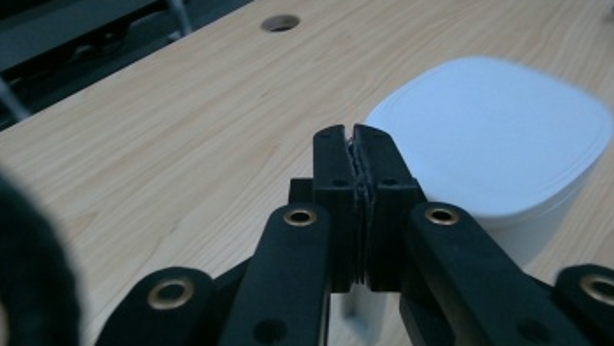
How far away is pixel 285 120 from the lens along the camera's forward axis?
1.125 feet

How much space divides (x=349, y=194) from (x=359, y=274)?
0.072ft

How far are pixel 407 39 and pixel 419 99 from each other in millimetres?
289

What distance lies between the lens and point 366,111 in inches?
13.26

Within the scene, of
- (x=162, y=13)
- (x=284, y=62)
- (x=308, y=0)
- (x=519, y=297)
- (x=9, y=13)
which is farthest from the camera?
(x=162, y=13)

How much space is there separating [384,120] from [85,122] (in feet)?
1.105

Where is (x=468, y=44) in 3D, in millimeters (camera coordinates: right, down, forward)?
(172, -136, 394)

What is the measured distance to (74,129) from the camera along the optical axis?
0.373 m

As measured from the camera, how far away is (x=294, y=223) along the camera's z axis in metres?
0.076

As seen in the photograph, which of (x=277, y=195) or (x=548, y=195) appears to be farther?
(x=277, y=195)

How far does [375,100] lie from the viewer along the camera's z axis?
1.135 ft

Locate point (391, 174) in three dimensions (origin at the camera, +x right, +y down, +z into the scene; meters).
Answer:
(0.019, 0.000, 0.087)

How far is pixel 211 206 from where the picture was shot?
0.933ft

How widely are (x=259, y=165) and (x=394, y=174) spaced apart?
0.746 ft

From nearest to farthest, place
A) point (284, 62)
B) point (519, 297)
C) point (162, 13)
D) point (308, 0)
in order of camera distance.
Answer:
point (519, 297) < point (284, 62) < point (308, 0) < point (162, 13)

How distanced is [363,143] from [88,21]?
1.779 m

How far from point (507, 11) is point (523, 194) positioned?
408 millimetres

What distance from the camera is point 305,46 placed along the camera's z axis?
0.430 meters

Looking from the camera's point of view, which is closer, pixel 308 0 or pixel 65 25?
pixel 308 0

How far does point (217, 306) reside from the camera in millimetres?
63

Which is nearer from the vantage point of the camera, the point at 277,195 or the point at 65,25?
the point at 277,195

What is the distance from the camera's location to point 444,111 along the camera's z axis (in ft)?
0.502

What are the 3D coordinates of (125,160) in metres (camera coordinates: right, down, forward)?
(-0.154, -0.011, 0.332)
